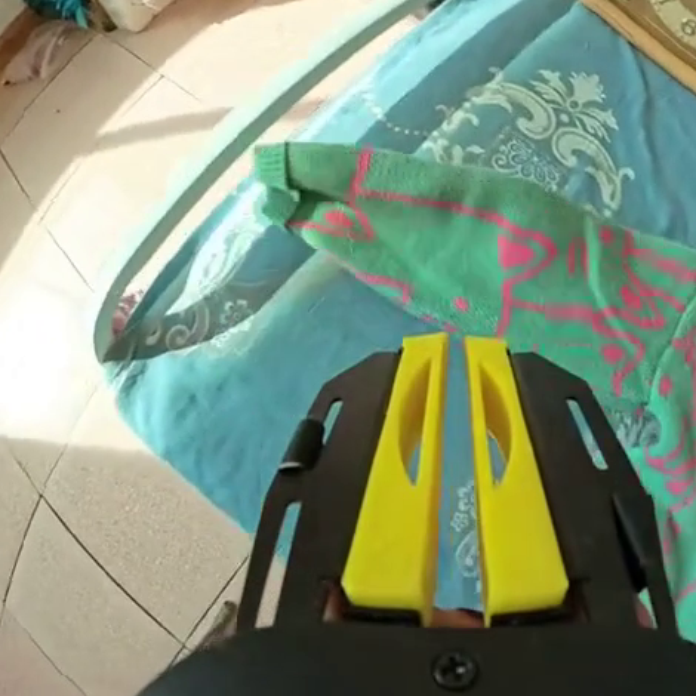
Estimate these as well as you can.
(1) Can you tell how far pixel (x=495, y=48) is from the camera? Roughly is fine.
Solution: About 19 in from the camera.
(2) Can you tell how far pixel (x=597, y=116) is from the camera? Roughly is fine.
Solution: About 18 in from the camera.
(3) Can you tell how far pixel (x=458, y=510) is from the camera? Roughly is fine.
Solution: About 17 in from the camera.
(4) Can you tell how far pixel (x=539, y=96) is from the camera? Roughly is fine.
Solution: About 19 in from the camera.
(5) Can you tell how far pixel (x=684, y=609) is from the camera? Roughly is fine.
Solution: About 14 in from the camera.
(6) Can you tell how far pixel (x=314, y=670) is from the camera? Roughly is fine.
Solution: About 2 in from the camera.
